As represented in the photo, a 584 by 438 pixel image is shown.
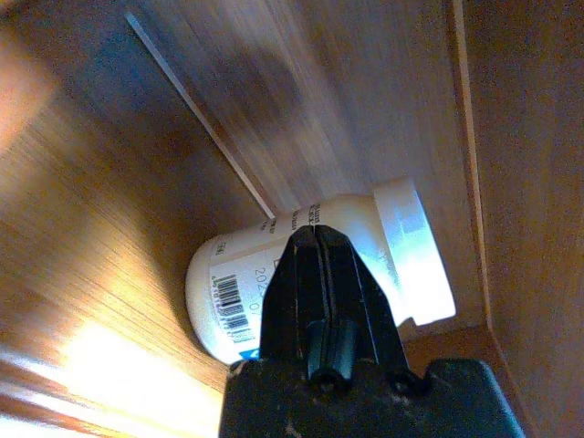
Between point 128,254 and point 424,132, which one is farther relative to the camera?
point 424,132

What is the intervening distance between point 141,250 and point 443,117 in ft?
0.651

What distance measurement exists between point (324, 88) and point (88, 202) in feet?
0.485

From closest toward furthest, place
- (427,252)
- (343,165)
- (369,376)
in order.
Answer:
(369,376)
(427,252)
(343,165)

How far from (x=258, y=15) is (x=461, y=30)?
10.8 cm

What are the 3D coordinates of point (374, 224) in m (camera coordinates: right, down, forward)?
(0.029, 0.001, 0.125)

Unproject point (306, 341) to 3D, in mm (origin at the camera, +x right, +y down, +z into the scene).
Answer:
(3, 23, 69)

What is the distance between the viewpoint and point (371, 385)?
0.060m

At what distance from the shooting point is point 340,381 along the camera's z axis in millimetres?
62

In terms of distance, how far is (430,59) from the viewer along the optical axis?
0.665ft

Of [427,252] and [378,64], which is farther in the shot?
[378,64]

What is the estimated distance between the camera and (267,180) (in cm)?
25.5

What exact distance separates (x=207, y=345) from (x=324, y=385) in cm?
9.5

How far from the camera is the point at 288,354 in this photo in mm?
68

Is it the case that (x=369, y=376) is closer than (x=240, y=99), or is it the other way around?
(x=369, y=376)

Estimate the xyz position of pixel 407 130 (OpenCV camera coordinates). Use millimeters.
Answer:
(76, -59, 235)

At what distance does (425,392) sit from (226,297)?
0.092 m

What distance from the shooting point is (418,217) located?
4.93 inches

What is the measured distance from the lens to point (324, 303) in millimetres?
76

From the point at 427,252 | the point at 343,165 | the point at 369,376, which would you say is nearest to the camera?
the point at 369,376

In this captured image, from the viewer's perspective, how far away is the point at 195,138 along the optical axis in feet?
0.674

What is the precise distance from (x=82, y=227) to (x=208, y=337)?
0.210ft

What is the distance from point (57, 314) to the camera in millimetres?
93
